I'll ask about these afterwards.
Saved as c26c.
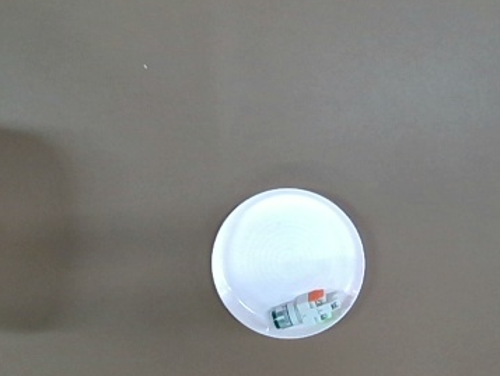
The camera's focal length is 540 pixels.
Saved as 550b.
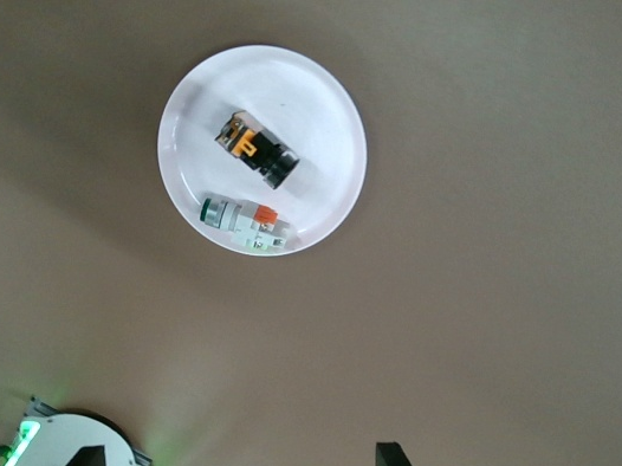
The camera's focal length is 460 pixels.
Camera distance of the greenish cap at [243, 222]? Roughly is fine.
42 cm

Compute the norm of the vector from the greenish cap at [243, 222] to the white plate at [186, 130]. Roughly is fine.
10 cm

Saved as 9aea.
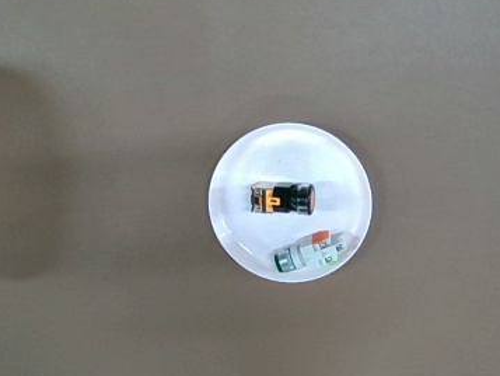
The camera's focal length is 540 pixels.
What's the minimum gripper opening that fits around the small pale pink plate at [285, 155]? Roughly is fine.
19 cm

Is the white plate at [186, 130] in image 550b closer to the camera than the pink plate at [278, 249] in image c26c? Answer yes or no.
yes

